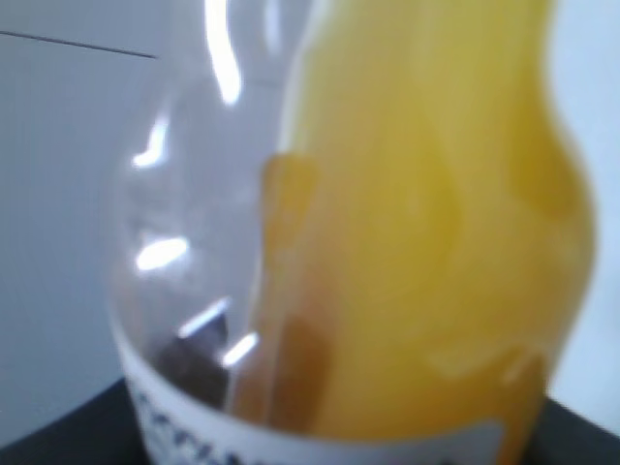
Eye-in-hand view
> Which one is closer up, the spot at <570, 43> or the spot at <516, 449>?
spot at <516, 449>
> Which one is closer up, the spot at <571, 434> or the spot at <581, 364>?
spot at <571, 434>
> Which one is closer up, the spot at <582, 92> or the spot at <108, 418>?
spot at <108, 418>
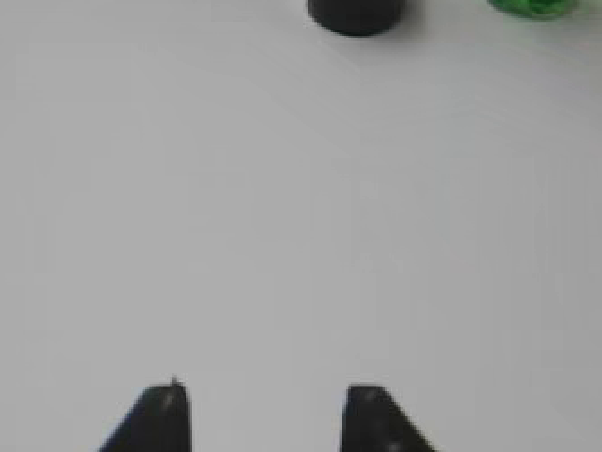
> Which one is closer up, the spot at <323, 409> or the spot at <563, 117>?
spot at <323, 409>
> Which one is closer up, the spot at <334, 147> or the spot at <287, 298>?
spot at <287, 298>
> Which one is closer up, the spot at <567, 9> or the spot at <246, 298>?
spot at <246, 298>
